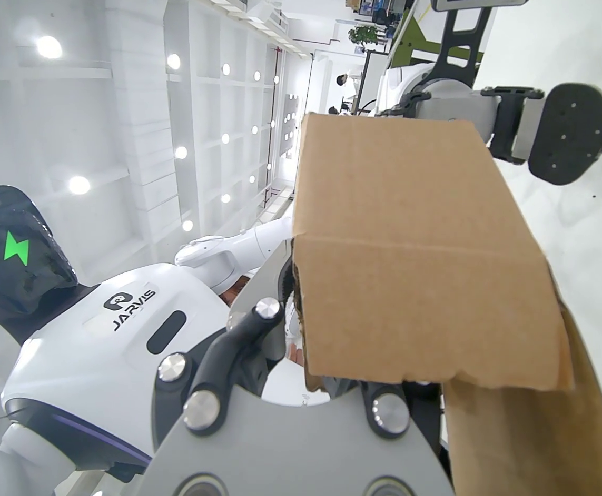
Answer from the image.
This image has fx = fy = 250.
**What is the depth value of the point at (315,313) in centimeters? Answer in JSON.**
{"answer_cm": 6.2}

**For my depth test, please say which of the point at (62,156) and the carton at (408,265) is the farther object. Answer in JSON.**
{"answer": "point at (62,156)"}

**Which sits in front relative to the camera, the point at (64,31) or the point at (131,390)? Answer in JSON.**
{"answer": "point at (131,390)"}

**distance camera the point at (99,173)
[centimeters] Answer in JSON.**
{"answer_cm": 365.9}

**The point at (155,270) nearer to the lens than the point at (135,336)? Answer in JSON.**
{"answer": false}

**how far apart the carton at (408,265) and the point at (131,390)
[centimeters] Answer in JSON.**
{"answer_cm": 36.2}

